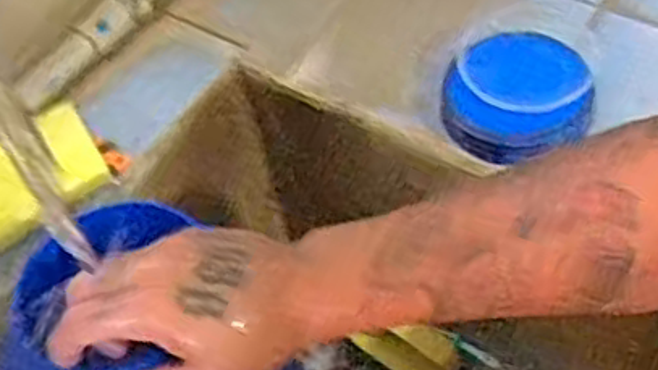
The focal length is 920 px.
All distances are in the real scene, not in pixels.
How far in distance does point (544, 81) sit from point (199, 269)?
1.152 feet

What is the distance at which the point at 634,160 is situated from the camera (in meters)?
0.406

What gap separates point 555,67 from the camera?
28.44 inches

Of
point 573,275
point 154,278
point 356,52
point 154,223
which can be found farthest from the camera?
point 356,52

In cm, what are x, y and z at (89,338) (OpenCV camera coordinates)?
(-12.1, 7.8, 48.3)

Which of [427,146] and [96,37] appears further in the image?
[96,37]

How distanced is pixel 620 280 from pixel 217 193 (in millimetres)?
480

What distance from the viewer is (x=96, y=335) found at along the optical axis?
18.97 inches

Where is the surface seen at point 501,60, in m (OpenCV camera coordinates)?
(0.138, -0.099, 0.720)

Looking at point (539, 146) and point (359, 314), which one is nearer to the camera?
point (359, 314)

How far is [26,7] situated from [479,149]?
0.388 meters

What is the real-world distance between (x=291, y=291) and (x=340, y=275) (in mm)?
28

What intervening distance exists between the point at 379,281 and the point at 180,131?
36.0cm

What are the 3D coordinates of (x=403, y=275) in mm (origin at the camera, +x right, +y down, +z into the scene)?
(37, 45, 457)

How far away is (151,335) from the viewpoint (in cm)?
47.1

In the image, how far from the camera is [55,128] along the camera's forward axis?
71.8cm

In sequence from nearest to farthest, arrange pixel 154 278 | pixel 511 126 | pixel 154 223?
pixel 154 278 → pixel 154 223 → pixel 511 126

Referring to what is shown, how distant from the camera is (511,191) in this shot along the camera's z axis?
449 mm

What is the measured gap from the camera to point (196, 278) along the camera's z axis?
474mm

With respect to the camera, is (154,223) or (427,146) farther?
(427,146)

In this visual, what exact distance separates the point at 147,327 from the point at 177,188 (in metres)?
0.370

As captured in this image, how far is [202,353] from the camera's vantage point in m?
0.476

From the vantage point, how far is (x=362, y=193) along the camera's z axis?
0.854 metres
